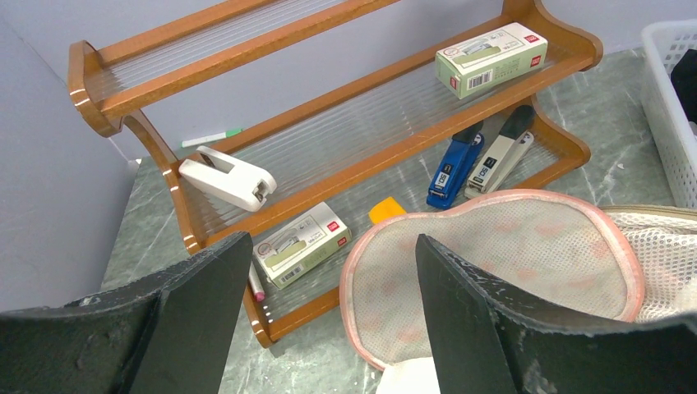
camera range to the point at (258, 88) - 0.621 m.
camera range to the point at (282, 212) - 0.332 m.
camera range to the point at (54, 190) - 0.497 m.
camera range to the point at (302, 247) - 0.435 m.
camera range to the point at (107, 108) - 0.237 m.
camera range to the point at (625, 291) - 0.333 m.
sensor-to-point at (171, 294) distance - 0.083 m.
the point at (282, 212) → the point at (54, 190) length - 0.391 m.
